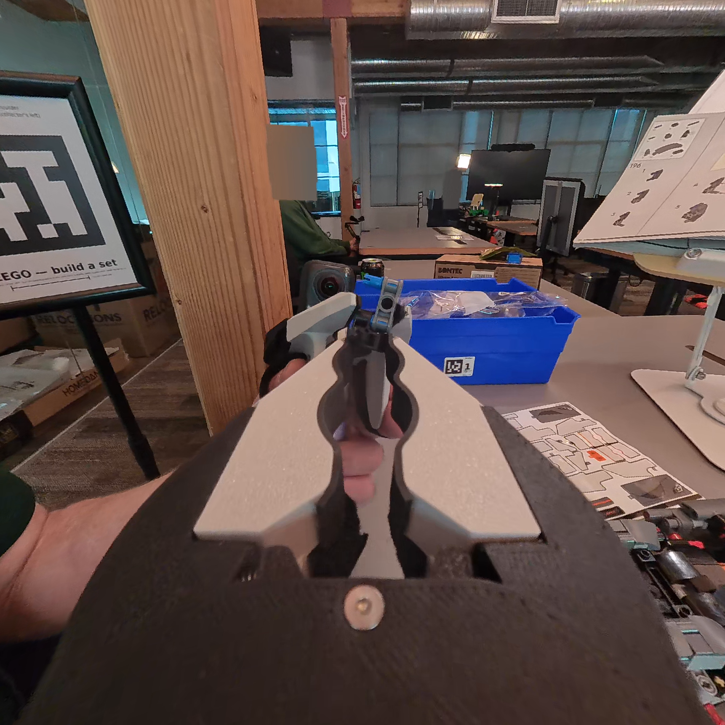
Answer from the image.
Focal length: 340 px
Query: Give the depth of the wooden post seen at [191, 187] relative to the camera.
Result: 52.8 centimeters or so.
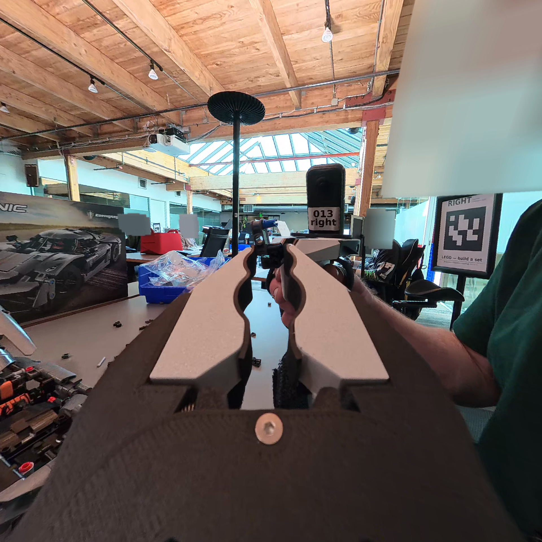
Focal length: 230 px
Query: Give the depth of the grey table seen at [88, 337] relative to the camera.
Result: 42.0 centimeters or so.
